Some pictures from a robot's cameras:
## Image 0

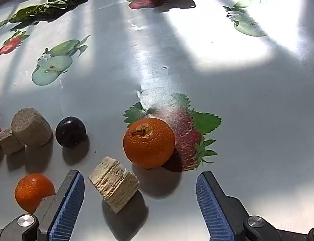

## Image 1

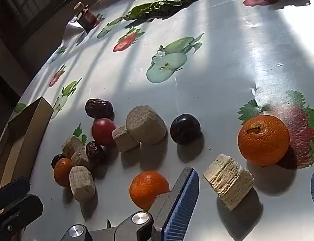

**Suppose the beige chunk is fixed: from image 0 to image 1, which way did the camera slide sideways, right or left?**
left

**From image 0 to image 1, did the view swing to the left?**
yes

